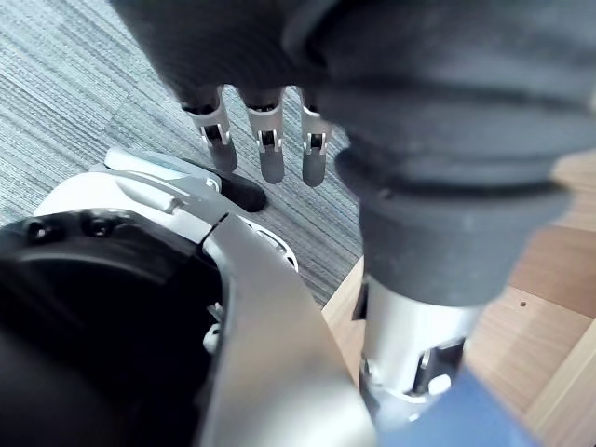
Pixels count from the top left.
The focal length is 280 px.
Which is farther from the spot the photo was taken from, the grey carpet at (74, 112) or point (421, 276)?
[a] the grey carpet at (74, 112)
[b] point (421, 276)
a
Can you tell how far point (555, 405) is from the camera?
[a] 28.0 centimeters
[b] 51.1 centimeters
a
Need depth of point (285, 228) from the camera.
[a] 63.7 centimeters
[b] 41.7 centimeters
a
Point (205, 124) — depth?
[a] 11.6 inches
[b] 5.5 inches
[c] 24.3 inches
b
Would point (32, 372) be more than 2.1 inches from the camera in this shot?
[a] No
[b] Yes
b
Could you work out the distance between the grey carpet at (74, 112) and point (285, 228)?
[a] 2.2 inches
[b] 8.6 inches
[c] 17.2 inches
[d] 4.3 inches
c
